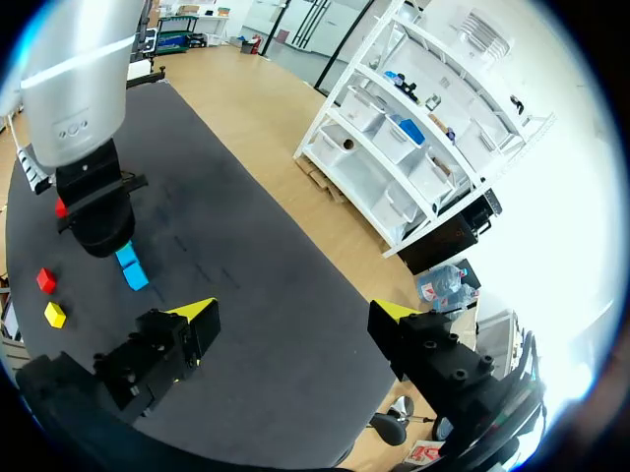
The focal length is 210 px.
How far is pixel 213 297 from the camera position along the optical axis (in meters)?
0.302

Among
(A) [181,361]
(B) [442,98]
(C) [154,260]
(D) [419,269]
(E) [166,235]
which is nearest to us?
(A) [181,361]

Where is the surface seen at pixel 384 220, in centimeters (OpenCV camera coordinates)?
(61.7, -6.4, 147.8)

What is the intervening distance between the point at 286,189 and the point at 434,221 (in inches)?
41.59

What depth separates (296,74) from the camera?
2.846m

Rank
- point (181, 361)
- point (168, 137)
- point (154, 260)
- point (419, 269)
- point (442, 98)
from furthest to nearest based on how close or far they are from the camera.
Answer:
point (419, 269) > point (442, 98) > point (168, 137) > point (154, 260) > point (181, 361)

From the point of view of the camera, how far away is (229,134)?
153.9 centimetres

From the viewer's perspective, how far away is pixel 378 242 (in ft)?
5.285

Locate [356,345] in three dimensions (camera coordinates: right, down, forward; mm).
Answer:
(110, 235, 363)

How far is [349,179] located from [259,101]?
1.381m

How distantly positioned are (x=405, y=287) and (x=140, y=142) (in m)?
1.812

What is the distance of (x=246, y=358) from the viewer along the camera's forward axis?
27.5cm

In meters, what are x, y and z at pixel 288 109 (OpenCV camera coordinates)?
(-0.150, -1.371, 2.099)

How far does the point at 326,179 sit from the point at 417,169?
739mm

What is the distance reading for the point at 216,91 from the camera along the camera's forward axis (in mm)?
1801

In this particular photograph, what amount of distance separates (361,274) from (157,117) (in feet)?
4.681

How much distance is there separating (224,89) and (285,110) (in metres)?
0.776

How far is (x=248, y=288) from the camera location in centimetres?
33.7

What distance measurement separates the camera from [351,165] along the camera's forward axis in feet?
5.580

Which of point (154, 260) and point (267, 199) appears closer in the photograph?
point (154, 260)

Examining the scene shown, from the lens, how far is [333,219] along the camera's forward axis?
59.97 inches

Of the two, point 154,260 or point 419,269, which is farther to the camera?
point 419,269

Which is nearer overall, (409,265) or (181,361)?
(181,361)
